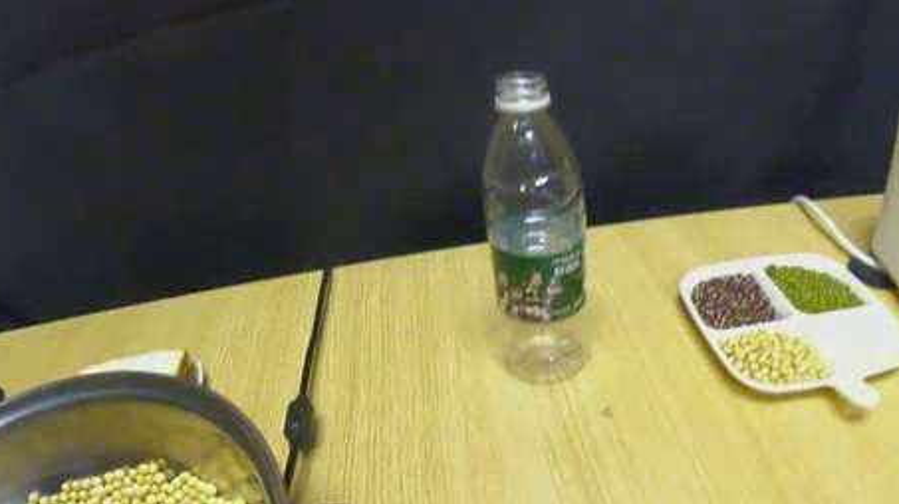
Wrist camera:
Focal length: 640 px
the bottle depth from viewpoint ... 13.4 inches
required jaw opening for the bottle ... 2.3 inches
